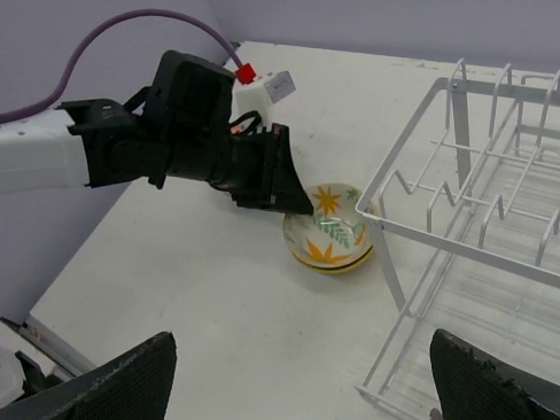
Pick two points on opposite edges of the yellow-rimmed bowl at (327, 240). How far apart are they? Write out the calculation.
Actual size ≈ 12.1 cm
Opposite edges: (317, 186), (334, 273)
Size in pixels = √((334 - 317)² + (273 - 186)²) = 89 px
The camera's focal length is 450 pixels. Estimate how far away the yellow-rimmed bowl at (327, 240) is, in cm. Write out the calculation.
Distance = focal length · actual size / size in pixels = 450 · 12.1 / 89 = 61.2 cm
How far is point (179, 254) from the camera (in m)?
0.73
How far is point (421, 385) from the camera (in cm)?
51.1
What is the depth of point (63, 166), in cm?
39.2
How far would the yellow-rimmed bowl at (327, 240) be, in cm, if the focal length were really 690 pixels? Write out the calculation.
Distance = focal length · actual size / size in pixels = 690 · 12.1 / 89 = 93.8 cm
